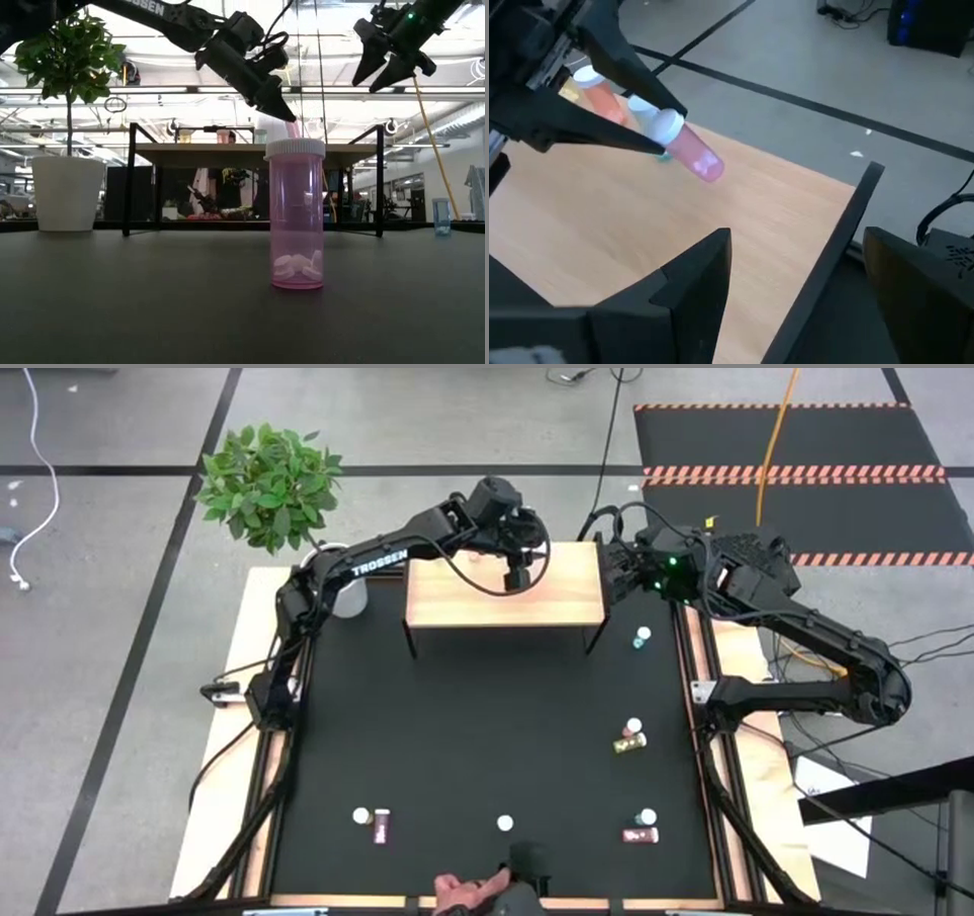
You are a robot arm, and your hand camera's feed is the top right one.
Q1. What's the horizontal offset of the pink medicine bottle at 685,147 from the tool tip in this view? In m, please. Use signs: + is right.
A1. -0.07

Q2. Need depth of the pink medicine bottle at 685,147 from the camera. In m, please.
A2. 0.23

